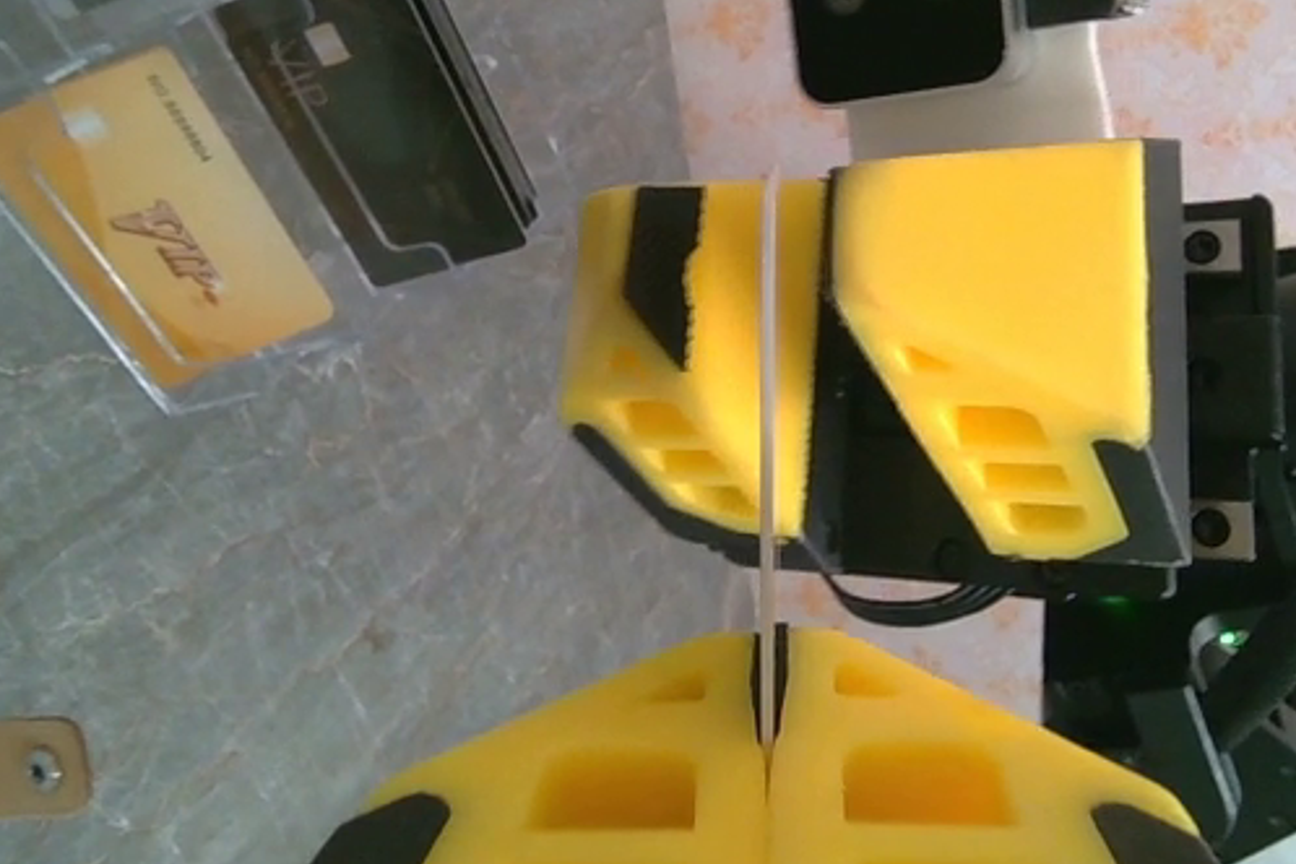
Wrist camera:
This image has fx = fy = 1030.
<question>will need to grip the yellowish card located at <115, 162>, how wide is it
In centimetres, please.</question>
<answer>5.6 centimetres.</answer>
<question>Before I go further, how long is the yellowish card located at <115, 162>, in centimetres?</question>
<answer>8.4 centimetres.</answer>
